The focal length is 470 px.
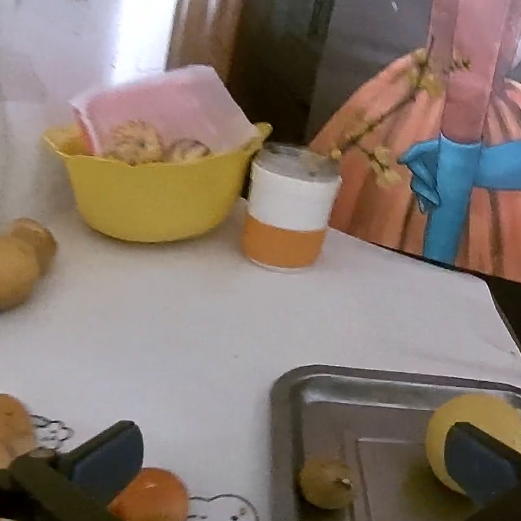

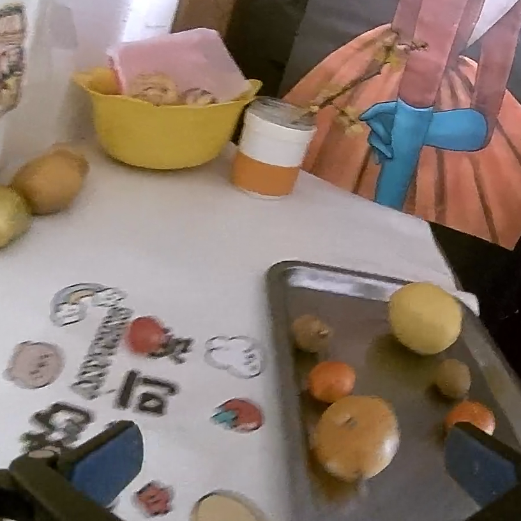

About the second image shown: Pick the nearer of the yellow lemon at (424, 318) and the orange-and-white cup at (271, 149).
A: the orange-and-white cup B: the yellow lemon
B: the yellow lemon
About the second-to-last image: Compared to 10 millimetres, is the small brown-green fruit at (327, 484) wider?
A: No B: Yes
B: Yes
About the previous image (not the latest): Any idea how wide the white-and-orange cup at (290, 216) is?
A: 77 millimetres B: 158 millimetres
A: 77 millimetres
